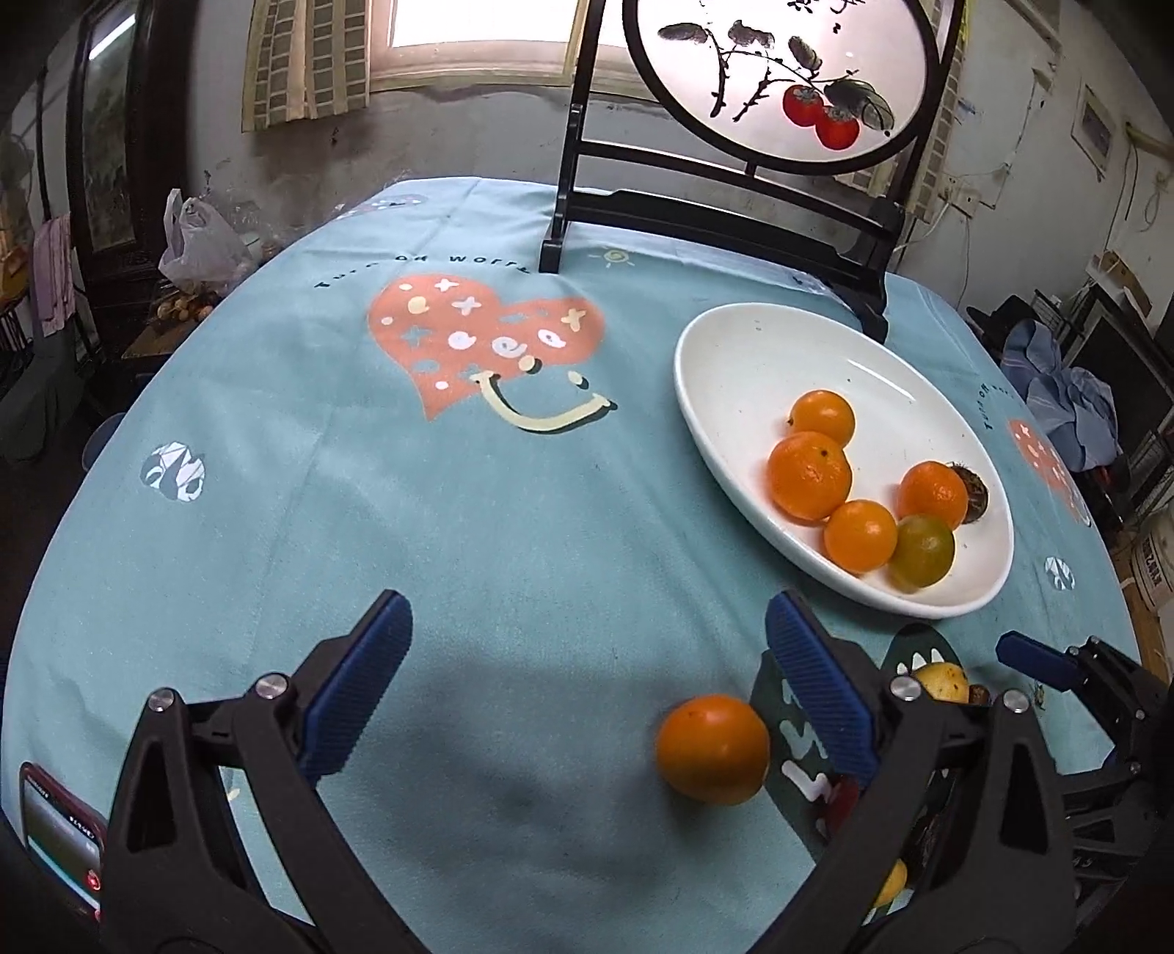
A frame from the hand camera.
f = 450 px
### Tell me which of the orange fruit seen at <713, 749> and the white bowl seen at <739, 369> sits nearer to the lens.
the orange fruit

